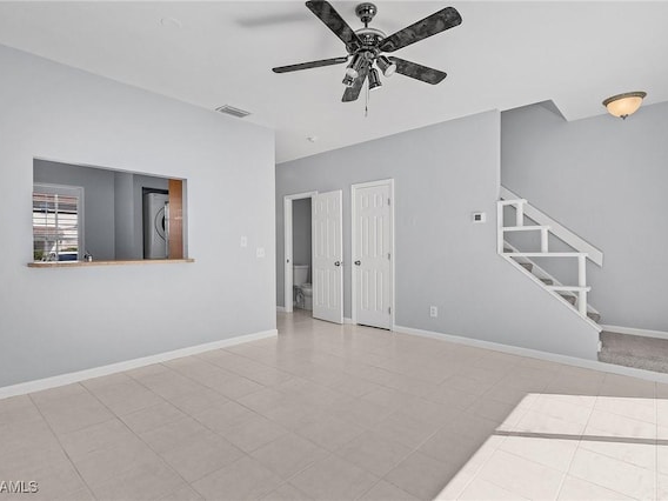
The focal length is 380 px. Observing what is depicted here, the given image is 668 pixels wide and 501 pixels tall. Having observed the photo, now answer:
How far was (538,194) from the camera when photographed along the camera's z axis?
16.2 feet

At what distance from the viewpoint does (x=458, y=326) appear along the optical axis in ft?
15.1

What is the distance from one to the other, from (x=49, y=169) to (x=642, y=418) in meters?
7.16

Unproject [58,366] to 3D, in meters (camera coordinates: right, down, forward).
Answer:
(-2.30, 0.97, 3.17)

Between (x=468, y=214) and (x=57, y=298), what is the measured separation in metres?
4.21

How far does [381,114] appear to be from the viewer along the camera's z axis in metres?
4.43

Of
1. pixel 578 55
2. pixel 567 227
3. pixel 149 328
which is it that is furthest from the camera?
pixel 567 227

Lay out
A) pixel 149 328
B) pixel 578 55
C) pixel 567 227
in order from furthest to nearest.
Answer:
1. pixel 567 227
2. pixel 149 328
3. pixel 578 55

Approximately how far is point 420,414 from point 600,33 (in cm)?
300

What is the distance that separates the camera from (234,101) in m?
3.99

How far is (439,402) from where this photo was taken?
286 centimetres

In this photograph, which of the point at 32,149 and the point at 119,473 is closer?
the point at 119,473

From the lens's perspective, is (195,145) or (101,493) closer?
(101,493)

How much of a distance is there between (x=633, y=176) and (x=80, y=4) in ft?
17.5

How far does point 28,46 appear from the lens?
2937mm

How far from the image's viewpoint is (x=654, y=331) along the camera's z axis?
4207mm

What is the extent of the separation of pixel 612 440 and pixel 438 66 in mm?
2988

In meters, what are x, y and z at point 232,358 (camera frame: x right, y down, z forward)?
(-1.06, 1.12, 3.95)

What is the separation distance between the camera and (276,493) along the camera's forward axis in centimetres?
182

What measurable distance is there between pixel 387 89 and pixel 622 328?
3.80 m

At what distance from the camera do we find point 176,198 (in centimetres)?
440

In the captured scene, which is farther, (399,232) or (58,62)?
(399,232)

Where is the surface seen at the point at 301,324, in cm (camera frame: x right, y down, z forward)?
(-49, 110, 572)
